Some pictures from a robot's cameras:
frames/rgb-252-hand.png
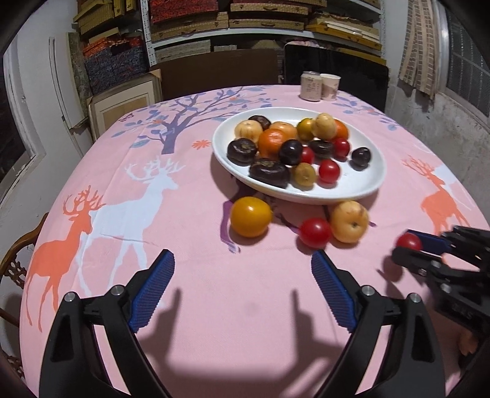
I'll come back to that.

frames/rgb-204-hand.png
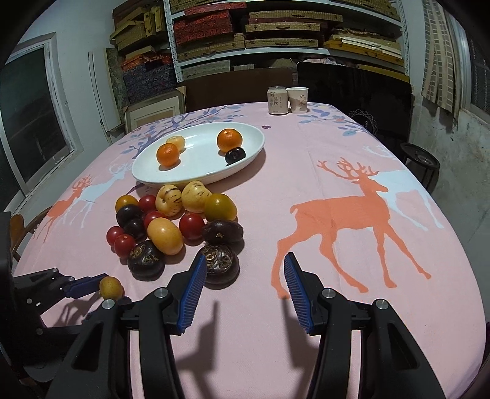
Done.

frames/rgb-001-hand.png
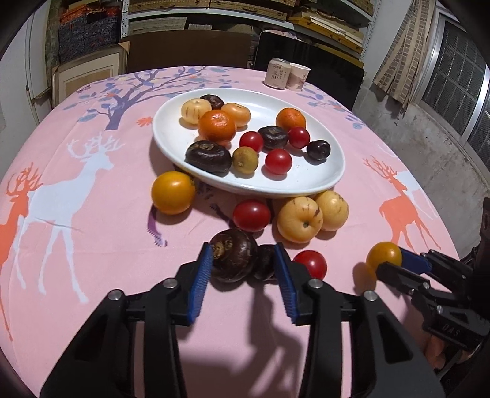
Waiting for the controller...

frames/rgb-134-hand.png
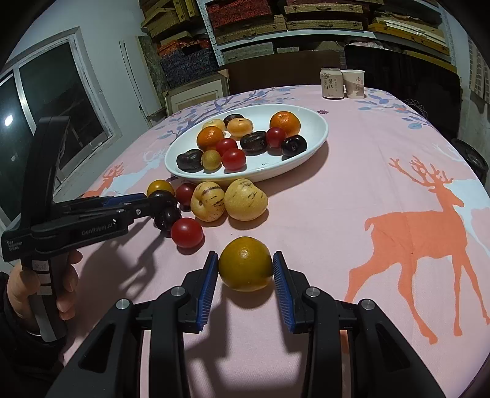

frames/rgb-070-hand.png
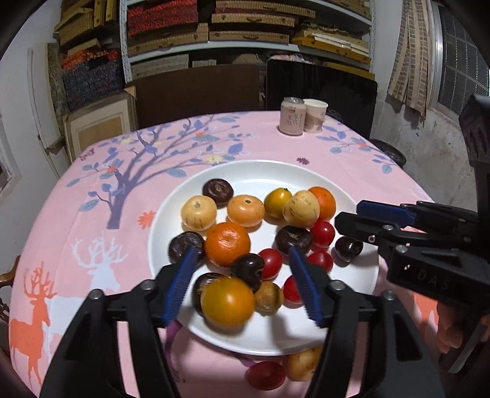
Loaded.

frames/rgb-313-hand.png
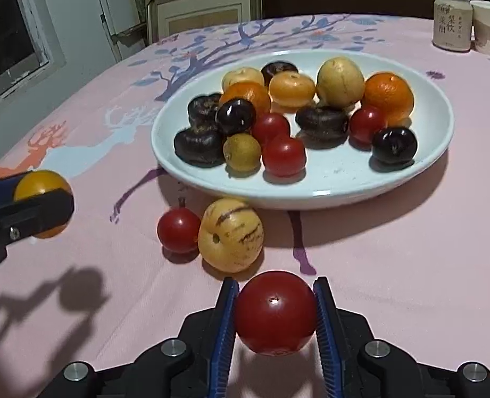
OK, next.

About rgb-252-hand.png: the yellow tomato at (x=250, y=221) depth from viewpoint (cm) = 16.1
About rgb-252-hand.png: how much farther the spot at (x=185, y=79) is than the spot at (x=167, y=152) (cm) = 74.9
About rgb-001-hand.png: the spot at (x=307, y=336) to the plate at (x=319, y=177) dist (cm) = 17.5
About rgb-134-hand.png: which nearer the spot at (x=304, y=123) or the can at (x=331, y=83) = spot at (x=304, y=123)
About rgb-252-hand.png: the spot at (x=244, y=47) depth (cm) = 101.0
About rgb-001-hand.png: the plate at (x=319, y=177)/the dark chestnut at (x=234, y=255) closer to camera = dark chestnut
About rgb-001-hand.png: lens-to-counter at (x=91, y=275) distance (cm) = 10.6
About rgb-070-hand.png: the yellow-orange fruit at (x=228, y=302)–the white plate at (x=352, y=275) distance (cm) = 13.9
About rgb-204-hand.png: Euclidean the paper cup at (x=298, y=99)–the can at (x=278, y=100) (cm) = 6.7
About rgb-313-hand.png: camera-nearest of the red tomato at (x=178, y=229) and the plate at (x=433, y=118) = red tomato
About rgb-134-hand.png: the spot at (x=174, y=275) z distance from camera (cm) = 16.1
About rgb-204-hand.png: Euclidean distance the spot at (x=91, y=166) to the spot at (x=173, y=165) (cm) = 37.6
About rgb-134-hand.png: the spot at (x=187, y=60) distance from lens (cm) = 119.7
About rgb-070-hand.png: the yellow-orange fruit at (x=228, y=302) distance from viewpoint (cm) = 11.5
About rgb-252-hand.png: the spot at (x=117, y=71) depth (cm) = 93.7
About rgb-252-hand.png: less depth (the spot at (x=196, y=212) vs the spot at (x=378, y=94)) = spot at (x=196, y=212)
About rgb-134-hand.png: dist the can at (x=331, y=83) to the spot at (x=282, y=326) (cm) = 53.2
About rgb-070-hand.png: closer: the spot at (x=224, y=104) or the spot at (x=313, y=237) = spot at (x=313, y=237)
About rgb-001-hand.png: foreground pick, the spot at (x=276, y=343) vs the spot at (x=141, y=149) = spot at (x=276, y=343)
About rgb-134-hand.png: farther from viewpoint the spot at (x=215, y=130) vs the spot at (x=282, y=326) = spot at (x=215, y=130)
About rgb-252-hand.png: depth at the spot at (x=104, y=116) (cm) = 102.1
